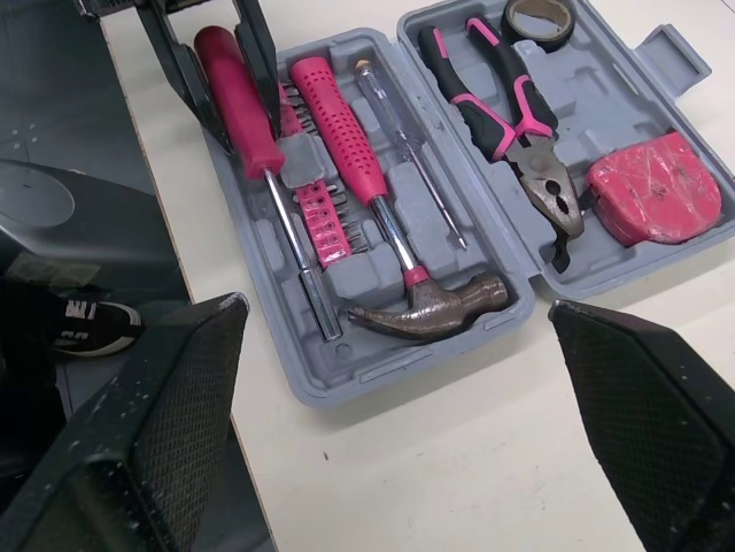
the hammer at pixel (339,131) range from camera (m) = 0.247
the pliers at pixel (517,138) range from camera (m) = 0.250
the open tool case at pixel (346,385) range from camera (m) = 0.197
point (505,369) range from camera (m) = 0.218
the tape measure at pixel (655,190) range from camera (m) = 0.231
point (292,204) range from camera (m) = 0.239
